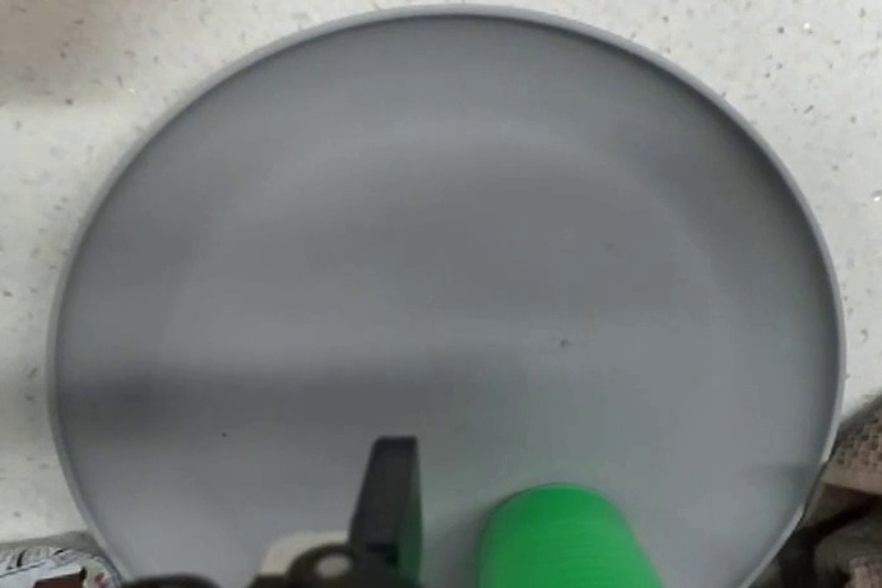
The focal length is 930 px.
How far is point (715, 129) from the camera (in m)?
0.284
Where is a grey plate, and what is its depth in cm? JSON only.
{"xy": [455, 236], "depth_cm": 30.0}
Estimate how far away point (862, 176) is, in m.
0.305
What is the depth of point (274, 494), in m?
0.336
